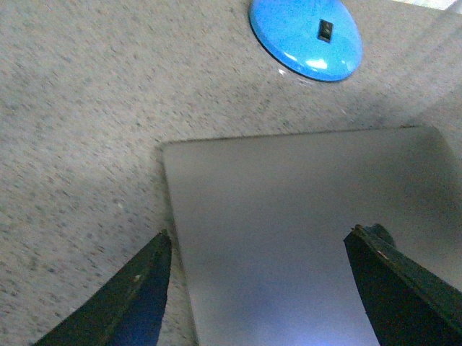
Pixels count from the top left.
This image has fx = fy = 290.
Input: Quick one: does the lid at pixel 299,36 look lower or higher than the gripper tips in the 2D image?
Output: Higher
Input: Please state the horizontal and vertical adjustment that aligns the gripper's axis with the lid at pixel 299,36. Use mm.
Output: Right by 59 mm, up by 49 mm
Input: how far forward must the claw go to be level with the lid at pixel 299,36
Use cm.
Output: About 23.5 cm
